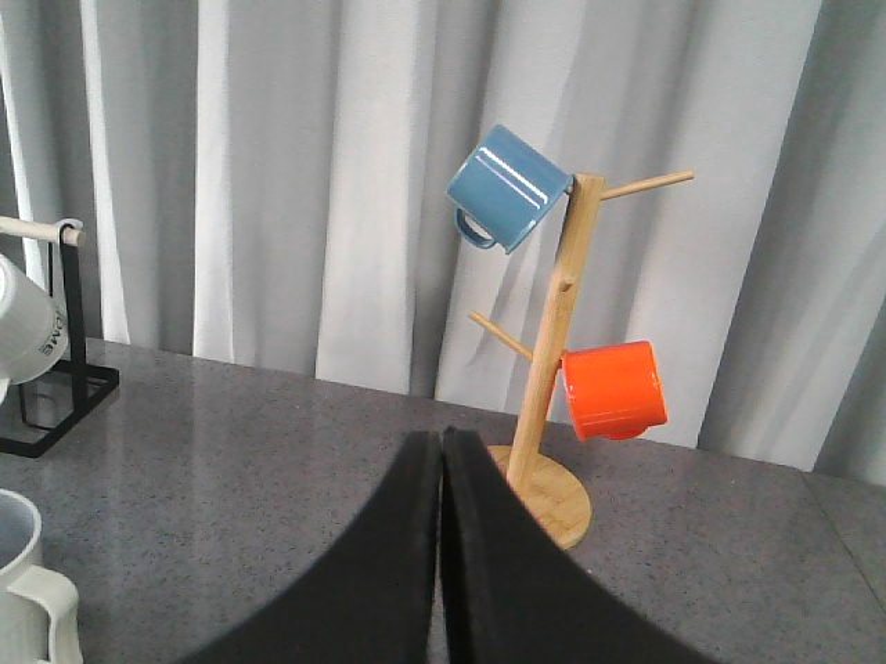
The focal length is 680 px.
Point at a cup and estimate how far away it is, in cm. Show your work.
Position in the image: (505, 186)
Edges: (464, 164), (537, 222)
Span in the image = √((537 − 464)² + (222 − 164)²) = 93 px
True span ≈ 6.5 cm
Distance from the camera = focal length × true span ÷ span in the image = 680 × 6.5 ÷ 93 = 47.5 cm
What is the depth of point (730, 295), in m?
0.632
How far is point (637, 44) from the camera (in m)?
0.582
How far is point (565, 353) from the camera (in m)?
0.543
